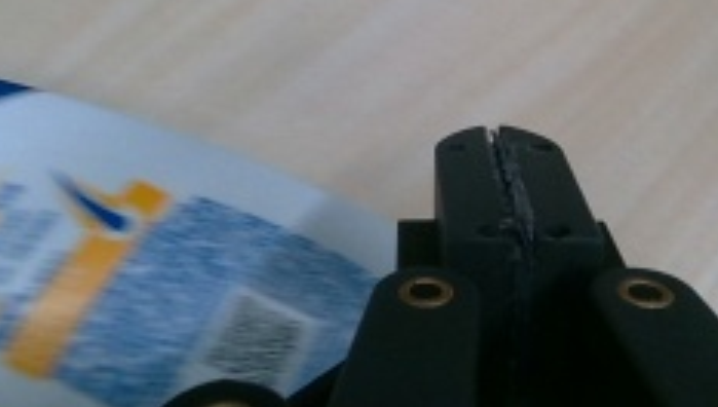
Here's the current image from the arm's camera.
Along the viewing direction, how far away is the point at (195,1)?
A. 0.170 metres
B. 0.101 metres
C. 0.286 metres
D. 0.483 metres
A.
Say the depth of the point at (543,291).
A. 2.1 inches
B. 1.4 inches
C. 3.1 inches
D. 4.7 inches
C.
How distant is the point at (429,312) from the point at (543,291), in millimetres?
17 millimetres
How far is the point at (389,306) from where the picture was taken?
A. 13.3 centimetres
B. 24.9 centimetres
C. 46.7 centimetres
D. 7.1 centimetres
D.
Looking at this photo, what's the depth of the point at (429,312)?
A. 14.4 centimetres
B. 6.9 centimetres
B.
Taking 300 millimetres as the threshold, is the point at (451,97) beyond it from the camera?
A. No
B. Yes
A.
